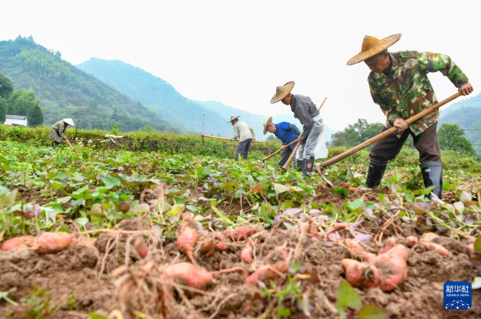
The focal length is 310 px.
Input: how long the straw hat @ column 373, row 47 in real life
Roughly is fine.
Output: roughly 0.5 m
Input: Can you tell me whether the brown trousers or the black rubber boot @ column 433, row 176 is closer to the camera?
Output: the black rubber boot
